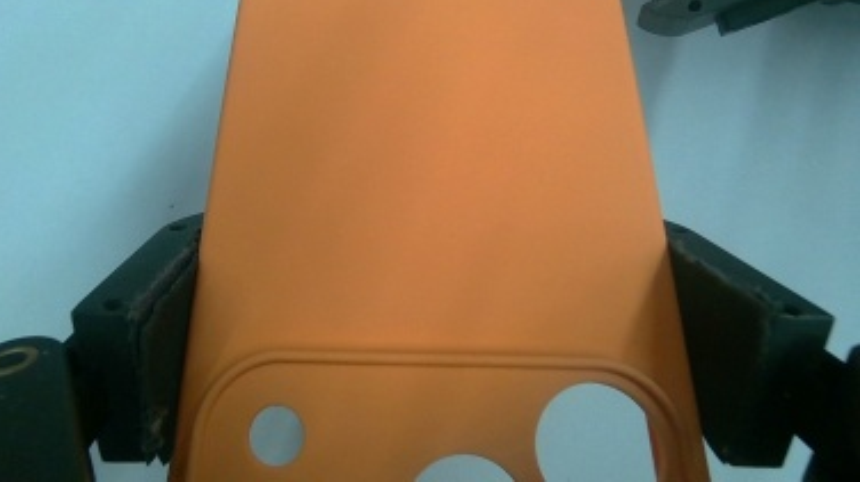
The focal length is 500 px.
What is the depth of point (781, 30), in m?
0.223
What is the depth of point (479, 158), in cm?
7.9
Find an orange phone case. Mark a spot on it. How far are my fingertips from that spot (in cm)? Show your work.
Where the fingertips would meet: at (417, 240), depth ≈ 11.4 cm
Orange phone case: at (433, 282), depth ≈ 7.1 cm
Ahead = object depth - fingertip depth = 7.1 - 11.4 = -4.3 cm
Right of the fingertips ≈ -0.1 cm
Down from the fingertips ≈ 0.3 cm
Distance = sqrt(ahead^2 + right^2 + down^2) = sqrt((-4.3)^2 + (-0.1)^2 + 0.3^2) = 4.3 cm
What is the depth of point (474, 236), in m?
0.074
